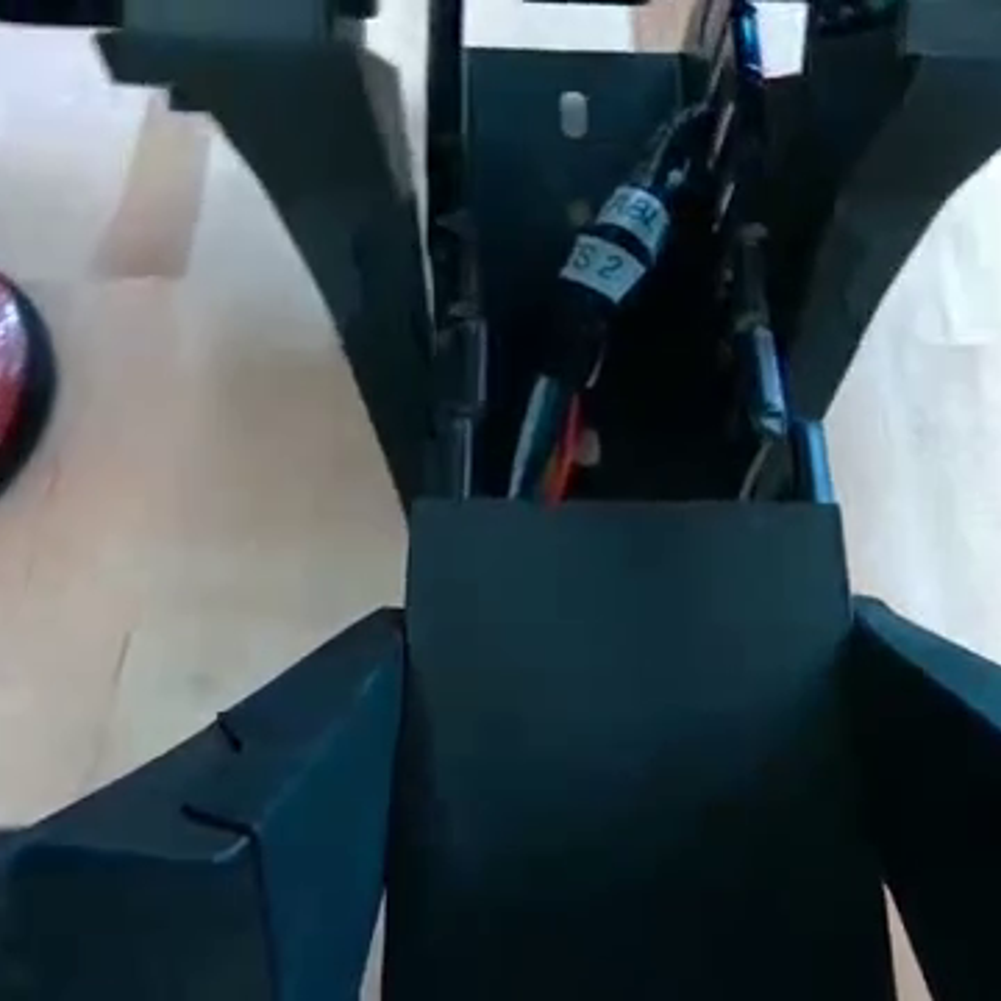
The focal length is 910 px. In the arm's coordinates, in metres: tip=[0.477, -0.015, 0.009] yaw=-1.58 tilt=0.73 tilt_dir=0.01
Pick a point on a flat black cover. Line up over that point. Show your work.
Flat black cover: at (624, 807)
Spot straight below the gripper: (652, 656)
Error right in the image: about -0.004 m
Error up in the image: about -0.018 m
Image right, in the arm's axes = (cos(yaw), sin(yaw)) = (cos(-1.58), sin(-1.58)) = (-0.009, -1.000)
Image up, in the arm's axes = (-sin(yaw), cos(yaw)) = (1.000, -0.009)
Move = error right * image right + error up * image up = -0.004 * (-0.009, -1.000) + (-0.018) * (1.000, -0.009) = (-0.018, 0.004) m
Goal = tip + move = (0.477, -0.015) + (-0.018, 0.004) = (0.459, -0.011) m
Distance to move = sqrt((-0.018)^2 + 0.004^2) = 0.018 m
Lined up before moving (within 0.02 m)? 0.018 < 0.02, so yes
